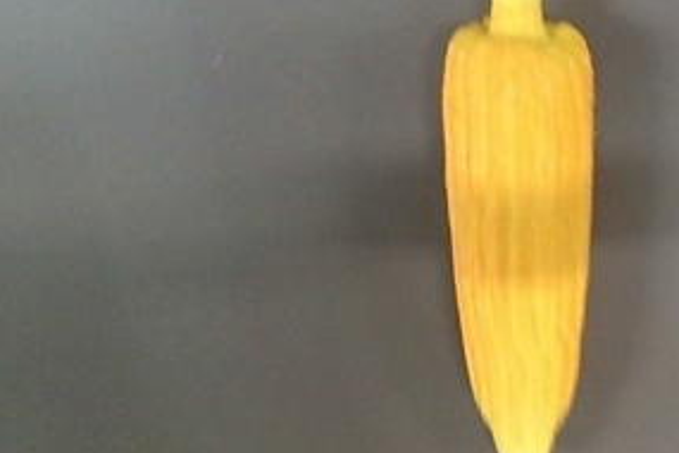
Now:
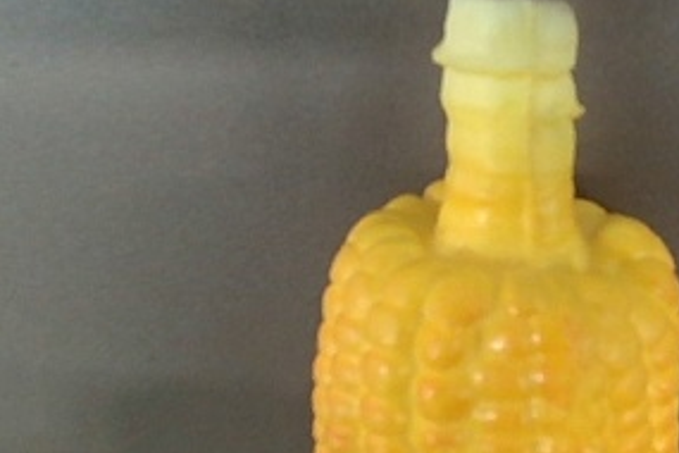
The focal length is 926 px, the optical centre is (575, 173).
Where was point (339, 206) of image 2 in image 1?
[442, 38]
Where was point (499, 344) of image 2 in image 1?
[515, 66]
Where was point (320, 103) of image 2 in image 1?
out of view
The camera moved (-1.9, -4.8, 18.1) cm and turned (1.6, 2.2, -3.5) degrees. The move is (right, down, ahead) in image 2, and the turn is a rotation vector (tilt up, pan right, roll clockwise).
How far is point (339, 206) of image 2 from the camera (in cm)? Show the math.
Same point in image 1: (442, 38)
Lens distortion: small
With the camera's turn undone = (442, 38) rotated by (-1.6, -2.2, 3.5) degrees = (414, 55)
Parallax in y = 55 - 206 = -151 px
Pixels from centre = 55 - 173 = -118 px
Depth = (focal length * move down - pixels from centre * move ahead) / parallax = (926 * (-4.8) - (-118) * 18.1) / (-151) = (-4444.8 - (-2135.8)) / (-151) = -2309 / (-151) = 15.3 cm
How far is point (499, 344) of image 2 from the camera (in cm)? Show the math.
Same point in image 1: (515, 66)
Lens distortion: small
With the camera's turn undone = (515, 66) rotated by (-1.6, -2.2, 3.5) degrees = (485, 87)
Parallax in y = 87 - 344 = -257 px
Pixels from centre = 87 - 173 = -86 px
Depth = (focal length * move down - pixels from centre * move ahead) / parallax = (926 * (-4.8) - (-86) * 18.1) / (-257) = (-4444.8 - (-1556.6)) / (-257) = -2888.2 / (-257) = 11.2 cm
